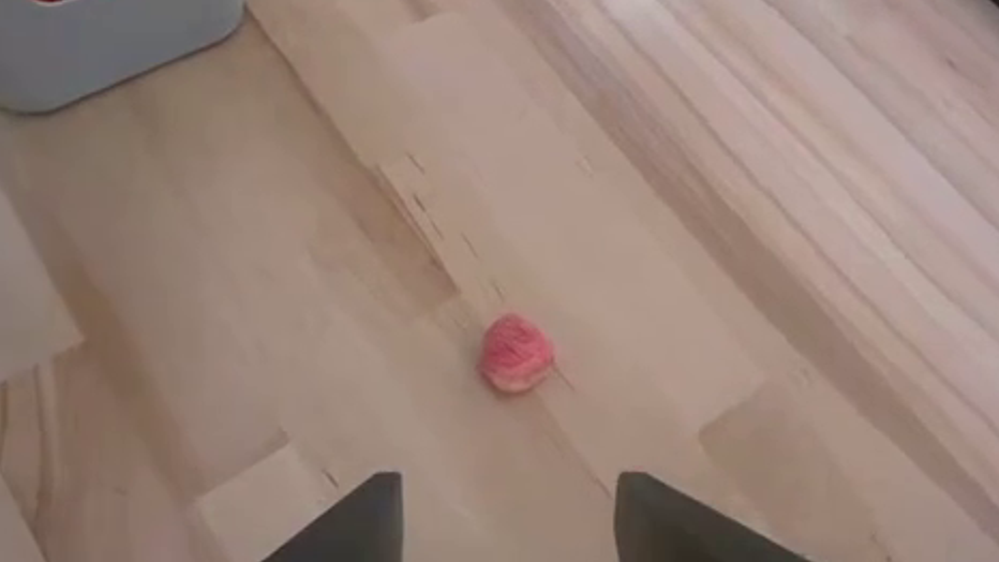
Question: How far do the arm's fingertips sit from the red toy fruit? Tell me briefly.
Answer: The red toy fruit lies roughly 16.5 cm from the fingertips.

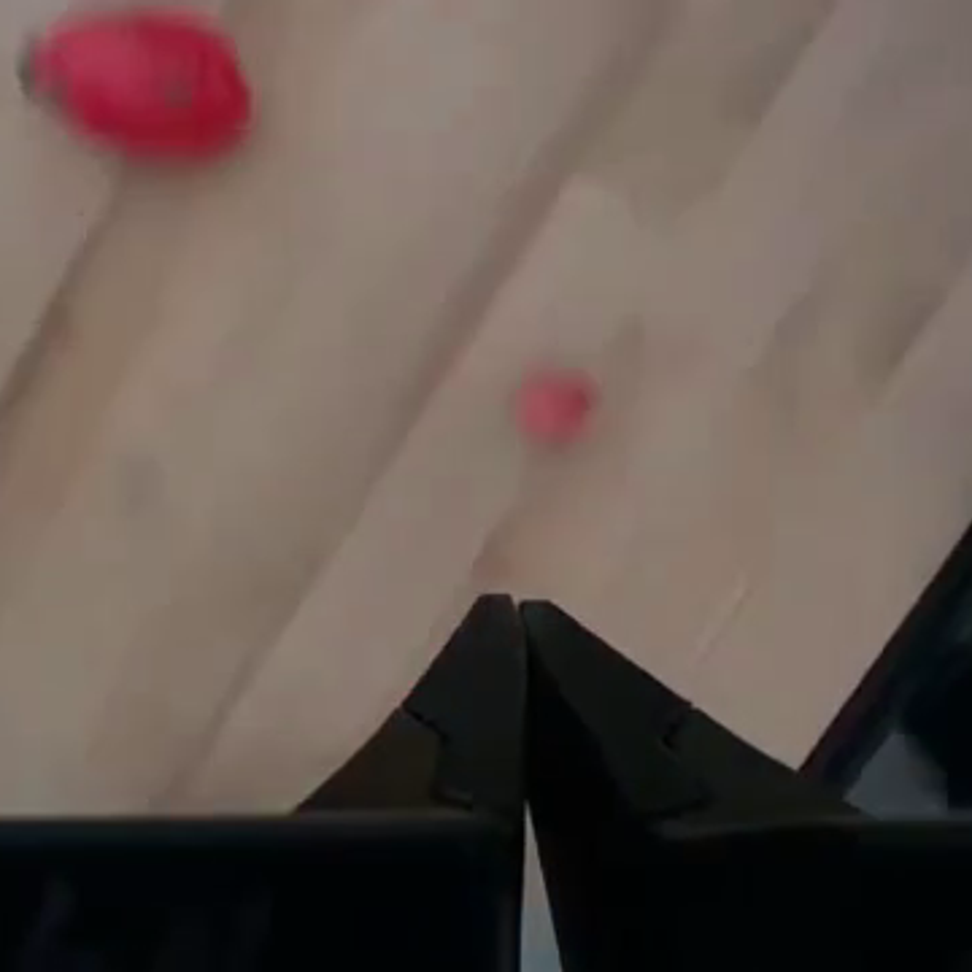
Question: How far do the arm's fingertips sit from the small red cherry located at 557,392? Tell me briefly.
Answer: The small red cherry located at 557,392 lies roughly 22.7 cm from the fingertips.

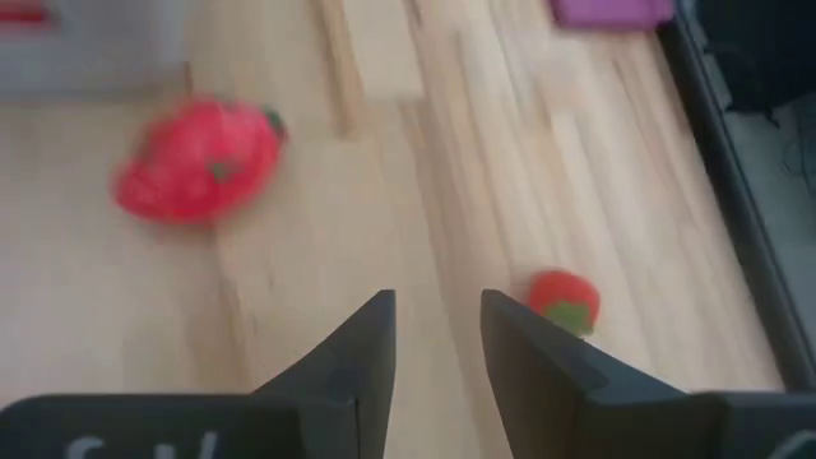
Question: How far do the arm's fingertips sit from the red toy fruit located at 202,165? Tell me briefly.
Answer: The red toy fruit located at 202,165 lies roughly 11.6 cm from the fingertips.

